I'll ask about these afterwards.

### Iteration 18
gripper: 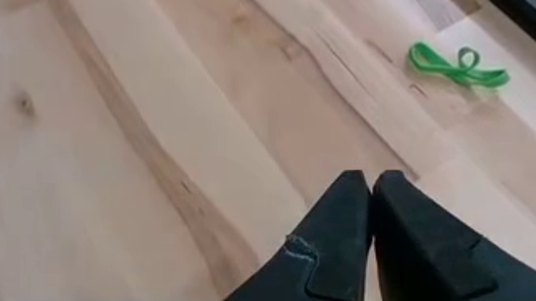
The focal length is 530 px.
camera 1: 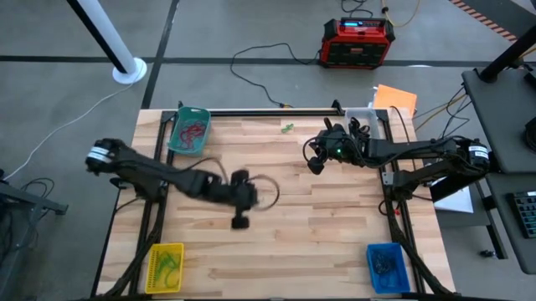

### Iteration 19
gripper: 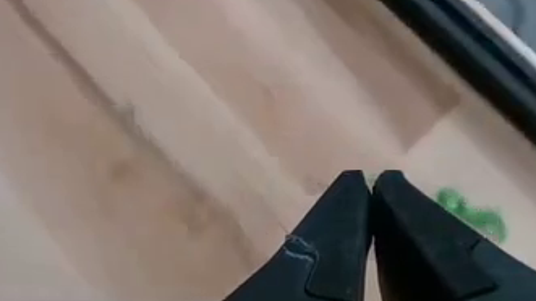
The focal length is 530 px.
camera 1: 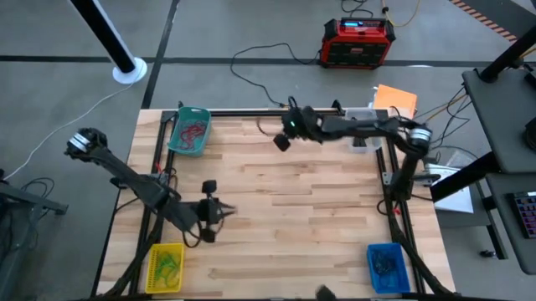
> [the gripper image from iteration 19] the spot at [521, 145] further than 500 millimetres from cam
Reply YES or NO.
NO
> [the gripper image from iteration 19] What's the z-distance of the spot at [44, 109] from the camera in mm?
241 millimetres
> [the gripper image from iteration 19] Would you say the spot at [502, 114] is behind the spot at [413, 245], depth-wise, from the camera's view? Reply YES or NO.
YES
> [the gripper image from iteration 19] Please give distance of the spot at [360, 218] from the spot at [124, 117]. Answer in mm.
179 millimetres
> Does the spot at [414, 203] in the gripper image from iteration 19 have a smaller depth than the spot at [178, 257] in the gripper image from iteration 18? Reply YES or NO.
YES
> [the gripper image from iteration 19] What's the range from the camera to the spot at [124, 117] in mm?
241 millimetres
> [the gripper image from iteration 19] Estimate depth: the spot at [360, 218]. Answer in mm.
82 millimetres
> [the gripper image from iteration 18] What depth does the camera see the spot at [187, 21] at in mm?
321 millimetres
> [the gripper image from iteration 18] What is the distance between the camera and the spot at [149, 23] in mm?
320 millimetres
